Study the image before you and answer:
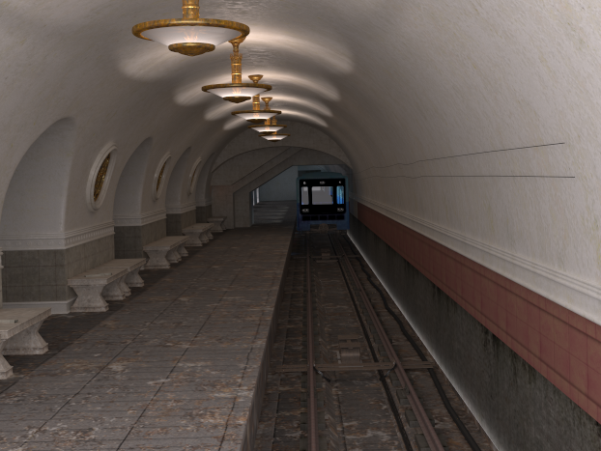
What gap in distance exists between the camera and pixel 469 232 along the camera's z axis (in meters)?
10.1

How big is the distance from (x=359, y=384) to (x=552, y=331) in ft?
20.8

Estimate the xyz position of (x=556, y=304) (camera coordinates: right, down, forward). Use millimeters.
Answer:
(1983, 613, 6649)

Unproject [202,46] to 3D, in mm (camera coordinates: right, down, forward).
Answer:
(-828, -1510, 7192)

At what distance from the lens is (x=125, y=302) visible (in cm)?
1402

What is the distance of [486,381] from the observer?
390 inches

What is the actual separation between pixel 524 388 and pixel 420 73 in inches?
131

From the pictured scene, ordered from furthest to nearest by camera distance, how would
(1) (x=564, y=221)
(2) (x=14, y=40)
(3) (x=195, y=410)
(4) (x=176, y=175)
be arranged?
(4) (x=176, y=175) → (2) (x=14, y=40) → (3) (x=195, y=410) → (1) (x=564, y=221)

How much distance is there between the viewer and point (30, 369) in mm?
9254

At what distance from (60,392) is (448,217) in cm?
559

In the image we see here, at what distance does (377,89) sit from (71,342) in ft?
17.9

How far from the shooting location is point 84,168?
13.6 metres

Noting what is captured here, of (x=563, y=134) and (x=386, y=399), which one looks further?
(x=386, y=399)

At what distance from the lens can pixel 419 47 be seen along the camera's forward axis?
8.01 meters

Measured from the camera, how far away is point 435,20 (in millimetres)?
6799

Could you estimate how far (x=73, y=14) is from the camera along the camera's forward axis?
8452mm

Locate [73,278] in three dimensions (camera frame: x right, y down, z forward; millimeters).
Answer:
(-3463, 809, 13201)

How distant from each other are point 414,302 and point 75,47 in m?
9.15

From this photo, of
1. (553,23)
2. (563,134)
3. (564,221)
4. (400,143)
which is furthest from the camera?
(400,143)

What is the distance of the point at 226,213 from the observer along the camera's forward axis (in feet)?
109

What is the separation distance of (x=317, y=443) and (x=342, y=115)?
38.2 ft

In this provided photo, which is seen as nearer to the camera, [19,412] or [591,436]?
[591,436]

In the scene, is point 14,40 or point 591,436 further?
point 14,40
